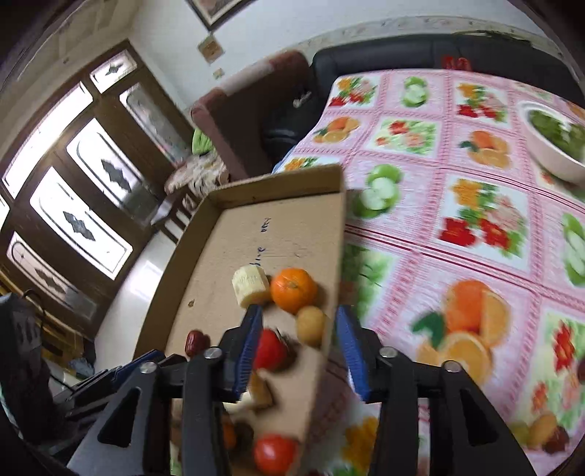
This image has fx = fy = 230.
The spot at pixel [241, 254] and the tablecloth at pixel [457, 183] are 0.259 metres apart.
The spot at pixel [290, 106] and the spot at pixel [400, 299] are 1.510 metres apart.
The spot at pixel [421, 201] and the spot at pixel [365, 143] are 0.139 metres apart.
The spot at pixel [158, 89] and the spot at pixel [456, 108] are 3.373 metres apart.
